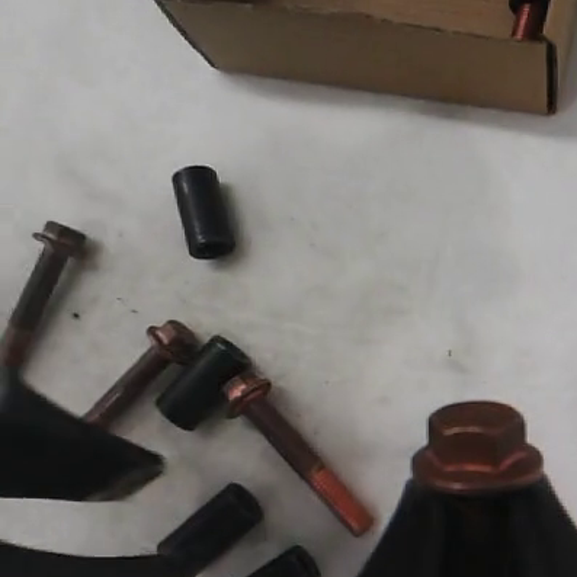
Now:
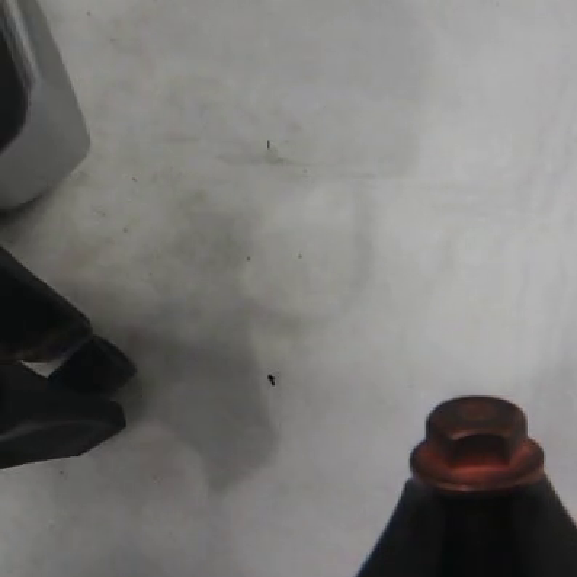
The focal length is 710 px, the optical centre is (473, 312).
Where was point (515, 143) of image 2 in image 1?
out of view
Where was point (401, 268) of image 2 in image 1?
[576, 488]
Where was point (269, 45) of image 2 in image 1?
[454, 252]
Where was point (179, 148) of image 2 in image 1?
[367, 352]
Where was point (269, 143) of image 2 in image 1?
[450, 351]
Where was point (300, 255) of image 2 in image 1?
hidden
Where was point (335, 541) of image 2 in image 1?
out of view
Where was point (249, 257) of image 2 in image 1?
hidden
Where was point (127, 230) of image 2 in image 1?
[317, 431]
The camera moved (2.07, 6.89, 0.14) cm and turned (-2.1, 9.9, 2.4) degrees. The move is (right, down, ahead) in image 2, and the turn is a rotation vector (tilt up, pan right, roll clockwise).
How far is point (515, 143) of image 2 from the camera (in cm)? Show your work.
Same point in image 1: out of view, so can't triangulate
Depth by eye ≈ 26.7 cm
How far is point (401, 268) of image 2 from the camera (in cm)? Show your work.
Same point in image 1: (576, 488)
Lens distortion: small
Without the rotation = (576, 488) rotated by (2.1, -9.9, -2.4) degrees = (459, 457)
Disparity in y = 457 - 268 = 189 px
Pixels from centre = 457 - 312 = 145 px
Depth = (focal length · move down - pixels from centre · move ahead) / disparity = (710 · 6.89 - 145 · 0.14) / 189 = (4891.9 - 20.3) / 189 = 4871.6 / 189 = 25.8 cm
